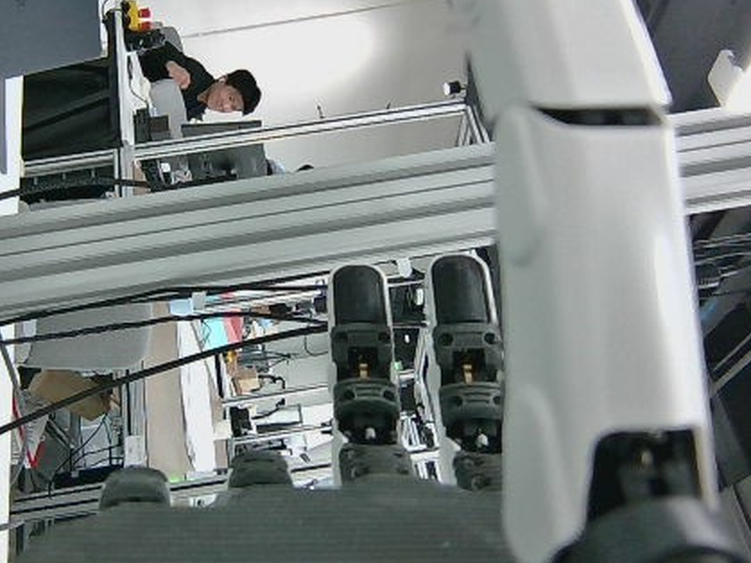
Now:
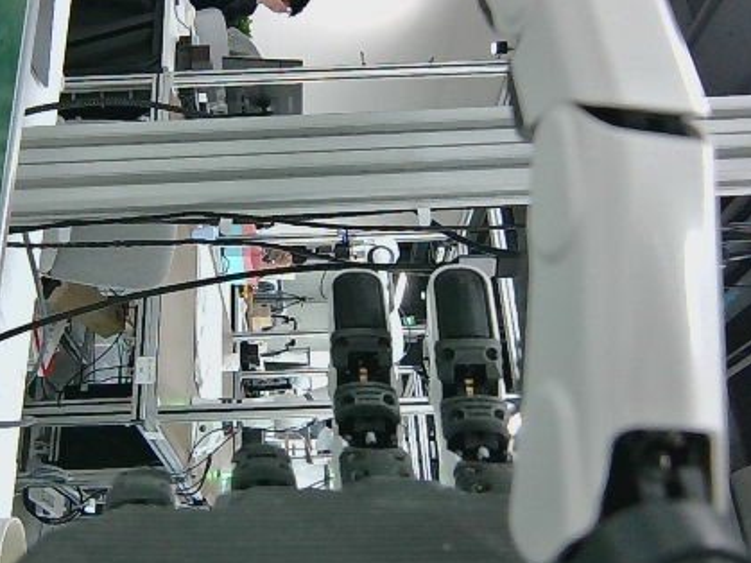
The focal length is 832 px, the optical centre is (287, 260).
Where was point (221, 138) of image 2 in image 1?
[188, 209]
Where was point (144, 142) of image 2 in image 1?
[110, 221]
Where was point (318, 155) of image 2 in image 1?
[286, 215]
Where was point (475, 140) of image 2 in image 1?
[446, 183]
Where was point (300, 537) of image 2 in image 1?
on the gripper
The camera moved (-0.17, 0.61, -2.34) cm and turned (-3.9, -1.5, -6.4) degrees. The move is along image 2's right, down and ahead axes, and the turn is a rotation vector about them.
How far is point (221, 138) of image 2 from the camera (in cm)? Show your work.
In image 1: (188, 209)
Lens distortion: small
Corrected for the turn = (188, 209) rotated by (3.9, 1.5, 6.4) degrees = (219, 143)
Disparity in y = 143 - 138 = 5 px, too small to triangulate
Estimated depth ≈ 54.6 cm
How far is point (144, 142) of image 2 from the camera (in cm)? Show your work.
In image 1: (110, 221)
Lens distortion: small
Corrected for the turn = (110, 221) rotated by (3.9, 1.5, 6.4) degrees = (140, 146)
Disparity in x = 140 - 144 = -4 px, too small to triangulate
Estimated depth ≈ 54.5 cm
